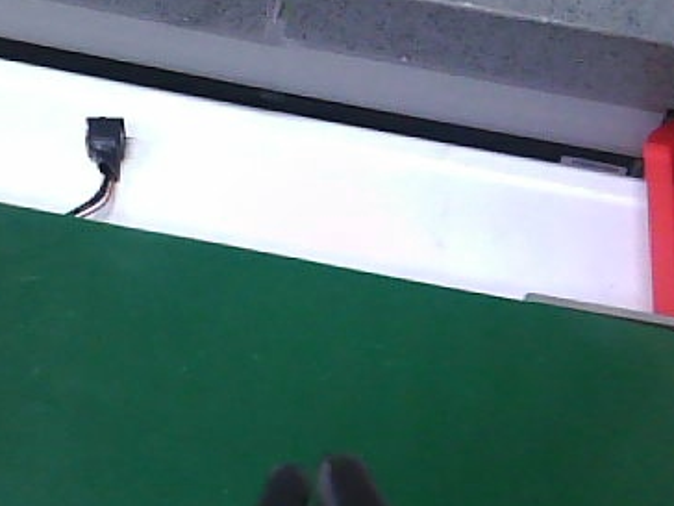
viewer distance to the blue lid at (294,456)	not found
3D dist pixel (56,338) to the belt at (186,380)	2.1 inches
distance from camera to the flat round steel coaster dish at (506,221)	not in frame
